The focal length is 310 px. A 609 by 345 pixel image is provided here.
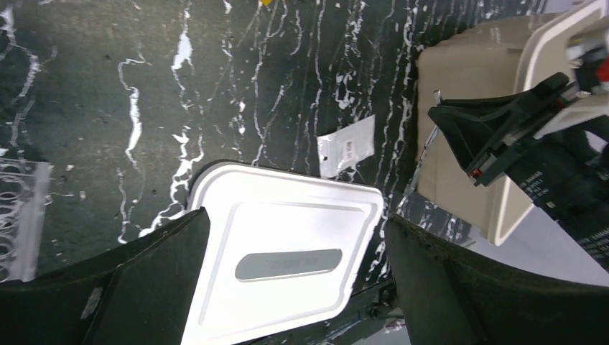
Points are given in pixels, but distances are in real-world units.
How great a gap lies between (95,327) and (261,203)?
26.1 cm

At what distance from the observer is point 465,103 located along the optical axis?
304 mm

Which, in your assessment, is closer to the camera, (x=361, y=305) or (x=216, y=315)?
(x=216, y=315)

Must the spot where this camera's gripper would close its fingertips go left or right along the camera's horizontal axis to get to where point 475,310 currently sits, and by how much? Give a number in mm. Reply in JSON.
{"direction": "right", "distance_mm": 43}

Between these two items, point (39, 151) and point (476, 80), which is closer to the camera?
point (39, 151)

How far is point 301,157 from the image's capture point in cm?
35.5

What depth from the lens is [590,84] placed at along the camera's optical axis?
0.188 m

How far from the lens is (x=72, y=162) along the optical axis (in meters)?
0.222

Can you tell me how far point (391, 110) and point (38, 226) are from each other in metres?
0.396

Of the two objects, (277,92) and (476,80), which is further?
(476,80)

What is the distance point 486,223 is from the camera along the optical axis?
0.426m

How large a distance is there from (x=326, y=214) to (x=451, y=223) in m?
0.424

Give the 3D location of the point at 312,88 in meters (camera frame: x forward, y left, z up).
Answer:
(0.332, -0.015, 0.093)

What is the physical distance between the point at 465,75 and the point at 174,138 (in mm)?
333

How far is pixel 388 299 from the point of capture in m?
0.597

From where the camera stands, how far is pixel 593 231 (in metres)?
0.222

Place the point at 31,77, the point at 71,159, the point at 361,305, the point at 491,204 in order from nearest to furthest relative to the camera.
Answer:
1. the point at 31,77
2. the point at 71,159
3. the point at 491,204
4. the point at 361,305

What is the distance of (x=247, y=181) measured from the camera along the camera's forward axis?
0.310 metres

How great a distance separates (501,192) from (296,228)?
0.258 m

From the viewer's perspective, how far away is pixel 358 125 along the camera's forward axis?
389 mm

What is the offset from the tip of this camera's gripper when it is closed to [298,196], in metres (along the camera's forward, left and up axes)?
(0.208, -0.002, -0.006)

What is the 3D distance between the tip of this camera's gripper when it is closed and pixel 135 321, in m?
0.082

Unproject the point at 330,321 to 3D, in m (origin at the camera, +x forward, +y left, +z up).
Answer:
(0.512, -0.053, -0.242)

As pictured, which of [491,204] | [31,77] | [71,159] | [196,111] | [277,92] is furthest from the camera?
[491,204]

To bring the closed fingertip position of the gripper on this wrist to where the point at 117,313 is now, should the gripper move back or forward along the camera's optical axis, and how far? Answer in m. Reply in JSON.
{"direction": "back", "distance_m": 0.075}

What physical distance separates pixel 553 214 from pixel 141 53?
0.340m

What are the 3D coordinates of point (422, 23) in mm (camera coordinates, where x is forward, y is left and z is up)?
(407, -163, 201)
